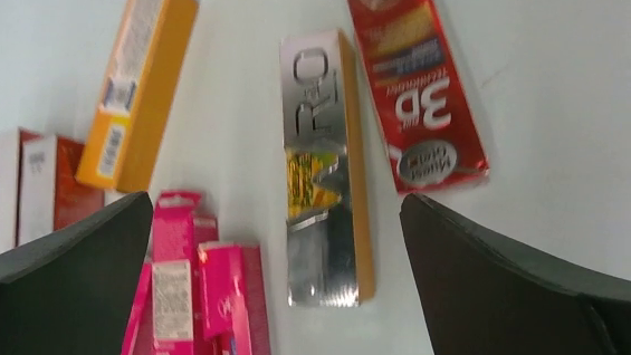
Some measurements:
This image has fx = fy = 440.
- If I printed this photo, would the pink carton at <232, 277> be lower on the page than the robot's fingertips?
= yes
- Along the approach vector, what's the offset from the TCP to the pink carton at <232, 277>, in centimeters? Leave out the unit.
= 4.2
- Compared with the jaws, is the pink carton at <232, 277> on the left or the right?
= left
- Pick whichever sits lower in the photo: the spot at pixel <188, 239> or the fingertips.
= the spot at pixel <188, 239>
